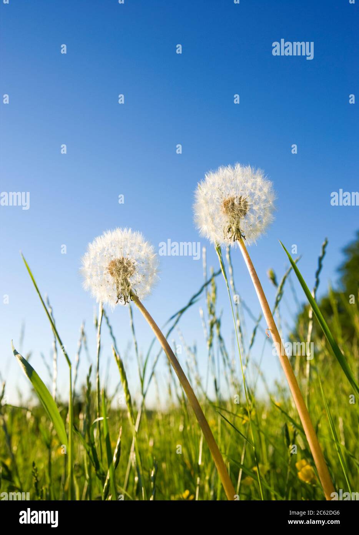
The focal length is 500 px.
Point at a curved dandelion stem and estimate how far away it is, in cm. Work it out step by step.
Pixel: (291, 380)
Opposite edges: (240, 241), (330, 497)
Size in pixels = √((330 - 240)² + (497 - 241)²) = 271 px
True size ≈ 15.3 cm
Depth = focal length · true size / size in pixels = 500 · 15.3 / 271 = 28.2 cm
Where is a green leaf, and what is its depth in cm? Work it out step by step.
Pixel: (43, 397)
Opposite edges: (11, 342), (67, 447)
Size in pixels = √((67 - 11)² + (447 - 342)²) = 119 px
True size ≈ 6.4 cm
Depth = focal length · true size / size in pixels = 500 · 6.4 / 119 = 26.9 cm
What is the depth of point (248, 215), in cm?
36.3
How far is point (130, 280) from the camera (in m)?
0.35
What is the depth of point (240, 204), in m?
0.36
